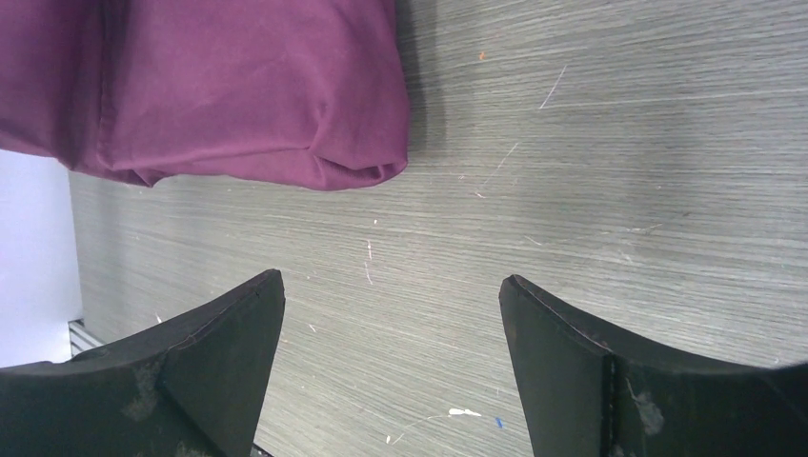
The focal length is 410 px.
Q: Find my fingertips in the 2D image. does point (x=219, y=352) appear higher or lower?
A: Point (x=219, y=352) is lower in the 2D image.
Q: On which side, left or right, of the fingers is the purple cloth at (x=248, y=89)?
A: The answer is left.
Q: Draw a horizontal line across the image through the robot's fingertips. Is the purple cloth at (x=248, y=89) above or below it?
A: In the image, the purple cloth at (x=248, y=89) is above the robot's fingertips.
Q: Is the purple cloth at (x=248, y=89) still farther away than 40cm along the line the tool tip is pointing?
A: No.
